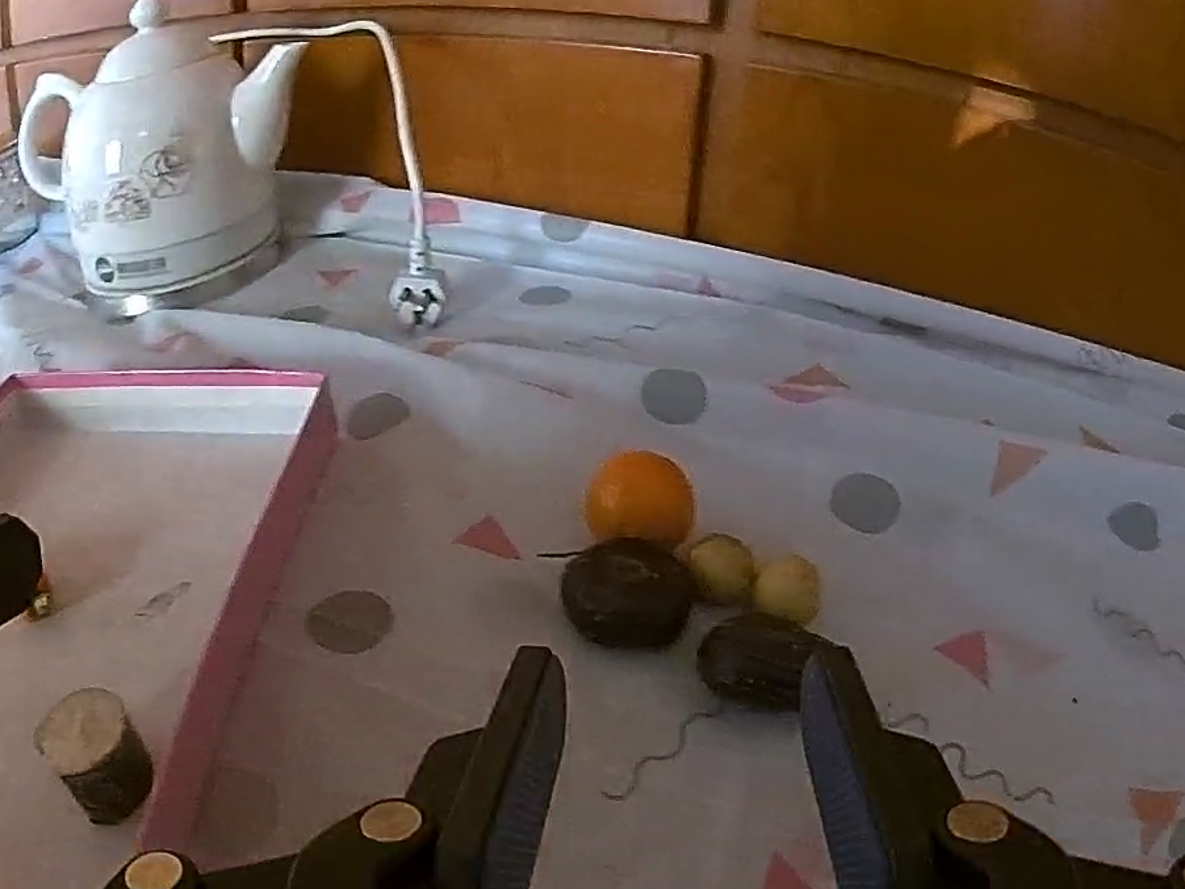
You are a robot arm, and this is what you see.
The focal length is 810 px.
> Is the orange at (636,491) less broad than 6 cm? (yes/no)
Yes
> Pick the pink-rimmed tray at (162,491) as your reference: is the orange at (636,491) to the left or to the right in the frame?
Right
